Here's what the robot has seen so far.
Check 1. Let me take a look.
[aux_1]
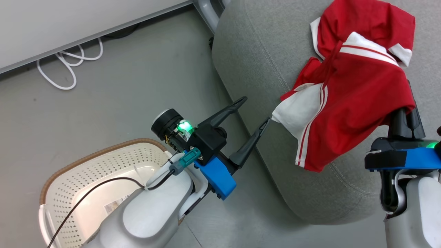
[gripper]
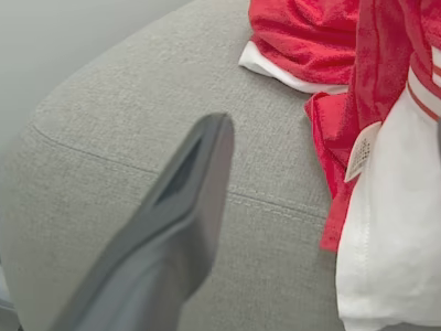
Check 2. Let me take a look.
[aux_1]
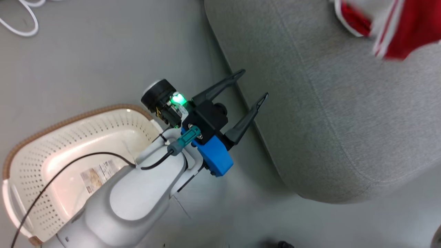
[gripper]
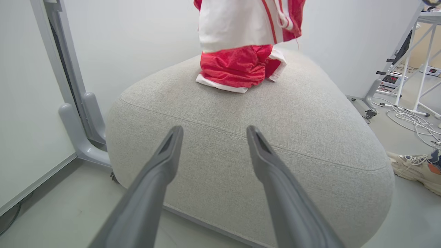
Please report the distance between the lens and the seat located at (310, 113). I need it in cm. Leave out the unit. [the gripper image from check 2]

29.5

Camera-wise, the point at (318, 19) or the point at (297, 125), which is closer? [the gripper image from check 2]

point at (297, 125)

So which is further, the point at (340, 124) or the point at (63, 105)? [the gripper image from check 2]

point at (63, 105)

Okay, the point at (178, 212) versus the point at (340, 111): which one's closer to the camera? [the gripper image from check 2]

point at (340, 111)

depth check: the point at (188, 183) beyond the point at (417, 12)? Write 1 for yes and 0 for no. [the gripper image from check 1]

0

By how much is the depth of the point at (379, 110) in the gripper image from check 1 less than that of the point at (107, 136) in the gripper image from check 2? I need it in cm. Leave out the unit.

8.5

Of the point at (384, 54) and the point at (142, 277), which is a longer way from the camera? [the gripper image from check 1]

point at (384, 54)

